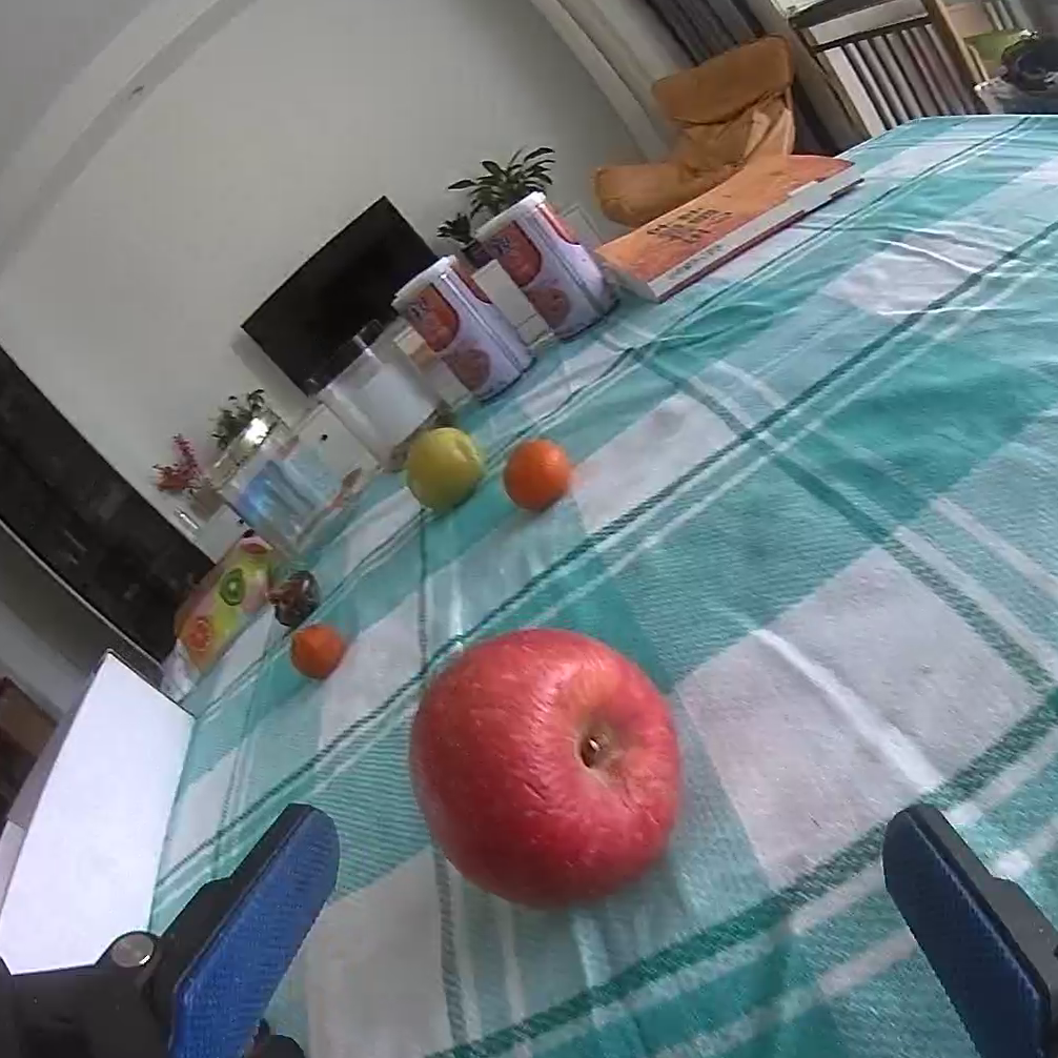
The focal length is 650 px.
If you cropped inward from the right edge of this photo, which would be cut off first, the yellow-green round fruit at pixel (442, 466) or the orange book? Answer: the orange book
For someone facing the camera, would it be right to tell them the yellow-green round fruit at pixel (442, 466) is on their right compared to the orange book? Answer: yes
Towing the yellow-green round fruit at pixel (442, 466) and the red apple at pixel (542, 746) away from the lens together, is the yellow-green round fruit at pixel (442, 466) the trailing one? Answer: no
